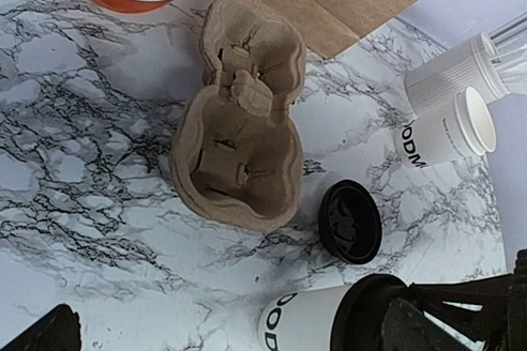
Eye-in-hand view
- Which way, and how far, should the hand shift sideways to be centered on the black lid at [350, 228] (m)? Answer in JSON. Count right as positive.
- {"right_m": 0.131}
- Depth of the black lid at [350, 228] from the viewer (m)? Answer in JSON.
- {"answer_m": 0.367}
